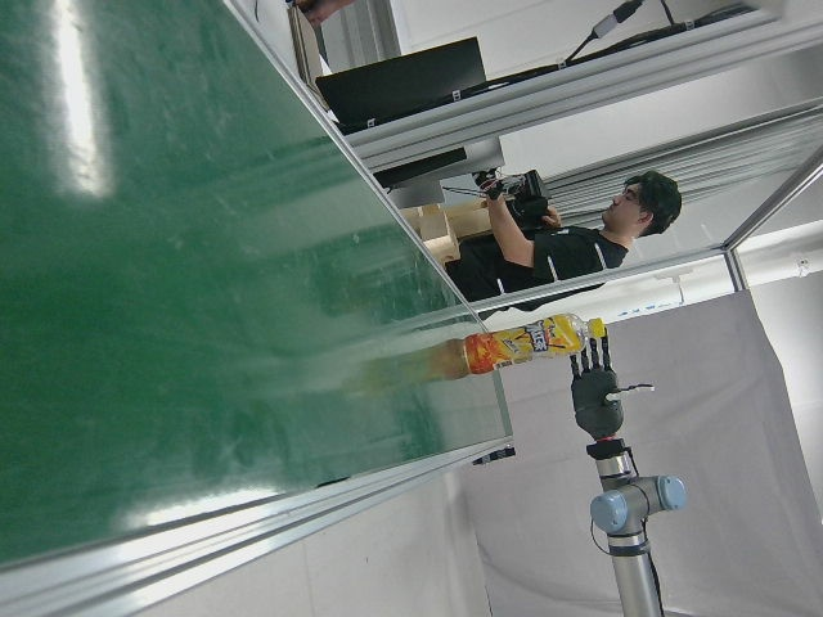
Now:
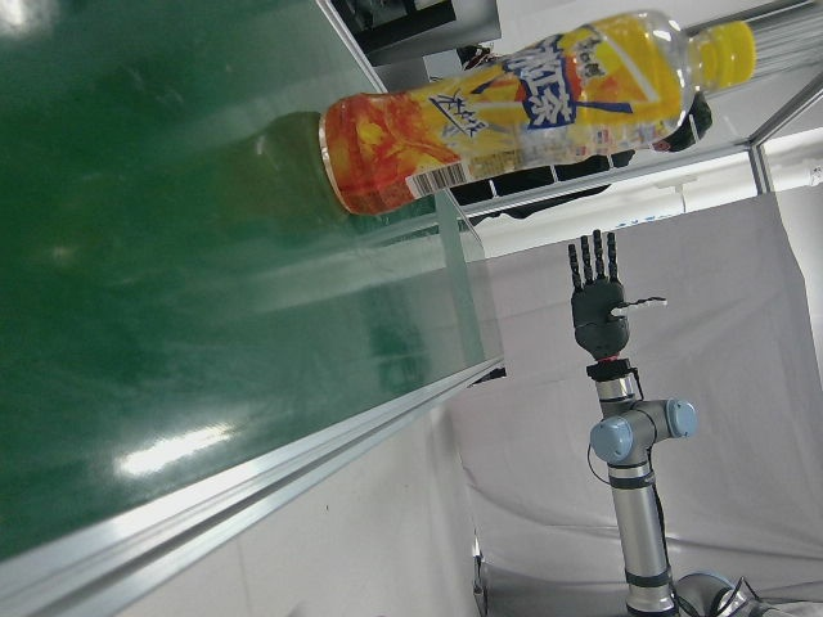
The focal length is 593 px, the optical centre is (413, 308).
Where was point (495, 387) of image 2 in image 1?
[506, 466]
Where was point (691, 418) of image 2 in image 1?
[680, 492]
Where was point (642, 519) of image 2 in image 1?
[640, 587]
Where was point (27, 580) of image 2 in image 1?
[331, 494]
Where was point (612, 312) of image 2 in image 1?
[607, 397]
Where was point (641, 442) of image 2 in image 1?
[635, 514]
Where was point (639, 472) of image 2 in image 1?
[635, 541]
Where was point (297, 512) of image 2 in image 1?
[346, 559]
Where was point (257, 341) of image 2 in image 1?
[376, 414]
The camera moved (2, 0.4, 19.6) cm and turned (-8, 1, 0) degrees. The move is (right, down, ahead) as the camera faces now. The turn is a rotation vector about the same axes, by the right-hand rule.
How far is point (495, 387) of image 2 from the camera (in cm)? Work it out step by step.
Same point in image 1: (506, 466)
Lens distortion: small
Corrected for the turn = (506, 466) rotated by (8, -1, 0) degrees = (493, 380)
Shift in y = 380 - 387 = -7 px, too small to triangulate
Depth ≈ 160.4 cm
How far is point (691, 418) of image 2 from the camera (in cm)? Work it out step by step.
Same point in image 1: (680, 492)
Lens distortion: small
Corrected for the turn = (680, 492) rotated by (8, -1, 0) degrees = (659, 403)
Shift in x = 659 - 691 = -32 px
Pixels from centre = 659 - 413 = 246 px
Depth = (focal length * move right - pixels from centre * move ahead) / shift = (593 * 2 - 246 * 19.6) / (-32) = (1186 - 4821.6) / (-32) = -3635.6 / (-32) = 113.6 cm
